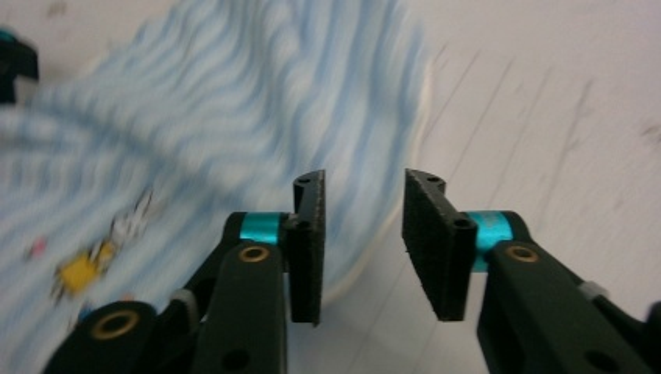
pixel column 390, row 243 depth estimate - 14.3 cm
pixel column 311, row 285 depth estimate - 7.9 cm
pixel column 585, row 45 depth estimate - 19.0 cm
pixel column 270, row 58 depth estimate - 22.1 cm
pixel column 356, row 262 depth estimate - 14.0 cm
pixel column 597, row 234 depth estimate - 13.3 cm
